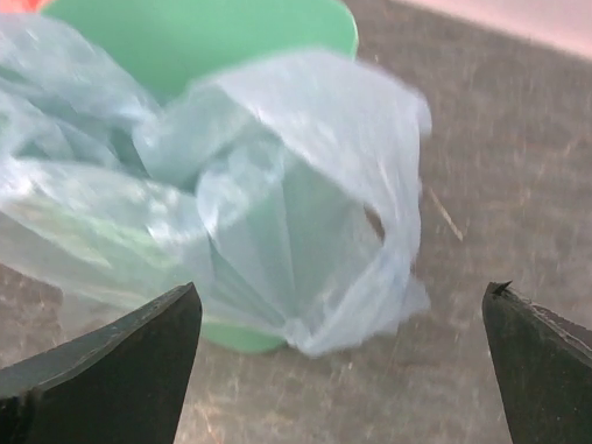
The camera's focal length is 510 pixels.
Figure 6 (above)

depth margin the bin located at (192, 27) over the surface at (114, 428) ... 310 mm.
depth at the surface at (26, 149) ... 278 mm.
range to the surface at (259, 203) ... 255 mm.
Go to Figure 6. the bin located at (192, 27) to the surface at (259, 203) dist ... 217 mm.
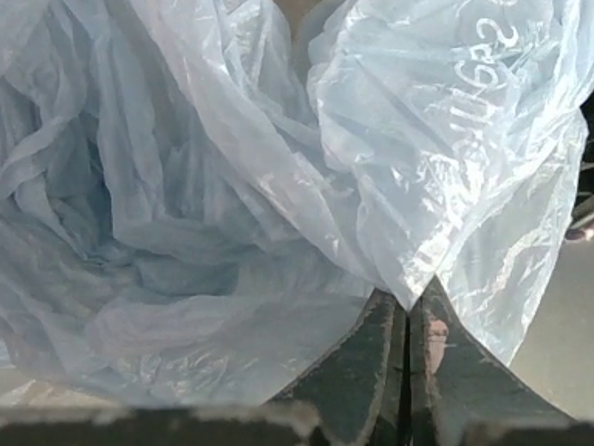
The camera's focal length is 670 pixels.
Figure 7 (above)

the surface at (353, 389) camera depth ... 83 mm.
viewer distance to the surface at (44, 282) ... 207 mm.
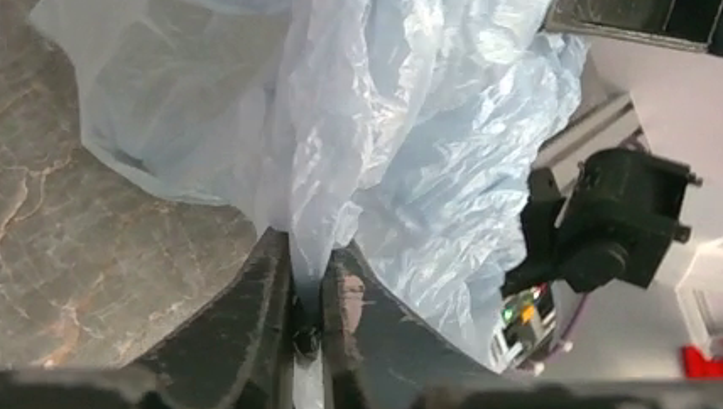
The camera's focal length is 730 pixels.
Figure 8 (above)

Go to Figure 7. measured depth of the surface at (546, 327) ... 511 mm.
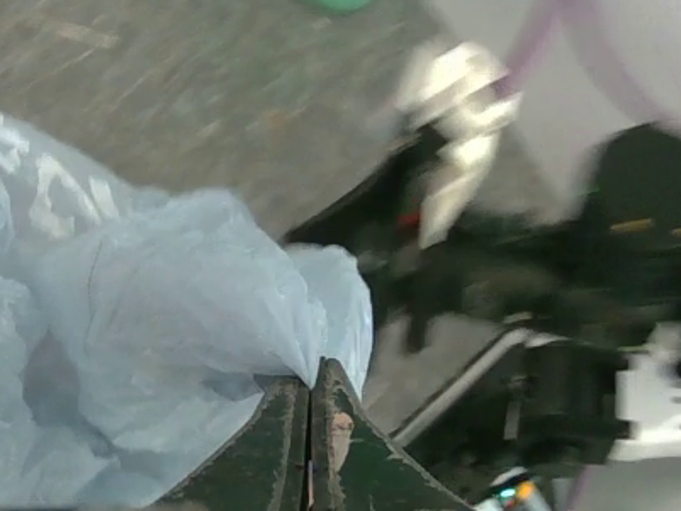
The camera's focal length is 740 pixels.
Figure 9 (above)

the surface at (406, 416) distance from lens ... 586 mm.
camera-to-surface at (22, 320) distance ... 187 mm.
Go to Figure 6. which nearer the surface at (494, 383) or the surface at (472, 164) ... The surface at (494, 383).
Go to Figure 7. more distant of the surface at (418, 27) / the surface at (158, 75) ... The surface at (158, 75).
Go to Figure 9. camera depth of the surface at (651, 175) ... 280 mm.
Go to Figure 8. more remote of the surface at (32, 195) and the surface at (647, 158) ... The surface at (647, 158).
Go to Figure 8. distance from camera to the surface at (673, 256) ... 479 mm.
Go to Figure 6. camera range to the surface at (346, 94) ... 212 mm.
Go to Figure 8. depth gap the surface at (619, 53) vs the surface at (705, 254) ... 314 mm.
